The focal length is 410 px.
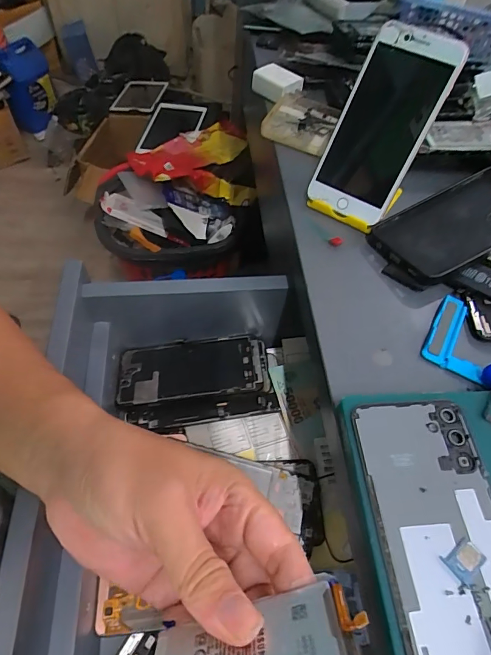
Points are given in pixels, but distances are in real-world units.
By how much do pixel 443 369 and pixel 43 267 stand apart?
1311 mm

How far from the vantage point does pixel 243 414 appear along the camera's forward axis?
42.3 centimetres

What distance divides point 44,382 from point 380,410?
8.43 inches

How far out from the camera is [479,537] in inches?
8.77

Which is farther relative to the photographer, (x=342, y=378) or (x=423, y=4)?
(x=423, y=4)

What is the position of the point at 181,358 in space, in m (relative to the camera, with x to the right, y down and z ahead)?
(-0.071, 0.035, 0.459)

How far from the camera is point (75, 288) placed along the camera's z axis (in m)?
0.394

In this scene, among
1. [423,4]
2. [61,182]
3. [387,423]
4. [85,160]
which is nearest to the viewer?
[387,423]

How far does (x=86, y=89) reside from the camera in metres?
1.663

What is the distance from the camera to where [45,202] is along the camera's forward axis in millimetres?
1436

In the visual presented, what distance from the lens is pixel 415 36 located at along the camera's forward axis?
327 mm

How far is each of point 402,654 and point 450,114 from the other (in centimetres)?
48.8

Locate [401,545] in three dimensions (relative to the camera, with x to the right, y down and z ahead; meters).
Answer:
(0.084, 0.118, 0.221)

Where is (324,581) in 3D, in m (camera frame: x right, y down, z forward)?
(0.035, 0.112, 0.180)

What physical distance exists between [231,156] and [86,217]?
0.687 meters

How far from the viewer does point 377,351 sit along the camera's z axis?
1.015 feet

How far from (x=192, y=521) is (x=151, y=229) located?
0.745m

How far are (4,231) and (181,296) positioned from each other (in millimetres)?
1304

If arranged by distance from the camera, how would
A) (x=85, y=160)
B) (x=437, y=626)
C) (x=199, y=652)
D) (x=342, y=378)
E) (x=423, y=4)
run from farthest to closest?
(x=85, y=160)
(x=423, y=4)
(x=342, y=378)
(x=437, y=626)
(x=199, y=652)

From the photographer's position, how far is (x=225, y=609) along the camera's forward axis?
0.564ft

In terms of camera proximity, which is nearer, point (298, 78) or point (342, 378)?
point (342, 378)

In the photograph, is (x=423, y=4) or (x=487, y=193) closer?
(x=487, y=193)

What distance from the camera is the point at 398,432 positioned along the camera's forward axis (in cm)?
25.4
